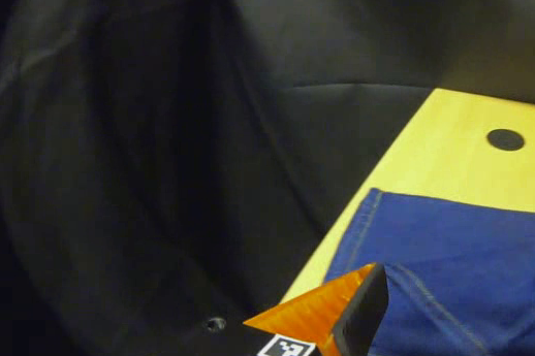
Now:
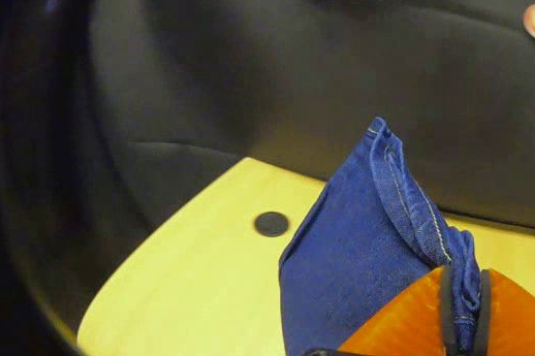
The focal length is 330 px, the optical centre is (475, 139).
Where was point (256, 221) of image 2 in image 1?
[489, 138]
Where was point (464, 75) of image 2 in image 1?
out of view
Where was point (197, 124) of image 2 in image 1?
[384, 56]
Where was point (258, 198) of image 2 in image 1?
[475, 120]
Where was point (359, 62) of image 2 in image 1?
out of view
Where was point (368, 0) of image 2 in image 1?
out of view
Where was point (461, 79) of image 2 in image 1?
out of view
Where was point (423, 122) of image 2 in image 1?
out of view
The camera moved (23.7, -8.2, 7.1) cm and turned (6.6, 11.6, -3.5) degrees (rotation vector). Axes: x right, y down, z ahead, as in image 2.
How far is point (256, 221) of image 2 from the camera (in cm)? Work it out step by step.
In image 1: (489, 138)
Lens distortion: too large to triangulate
Estimated depth ≈ 38.1 cm
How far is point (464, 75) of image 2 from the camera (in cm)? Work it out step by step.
In image 1: out of view, so can't triangulate
Estimated depth ≈ 38.2 cm
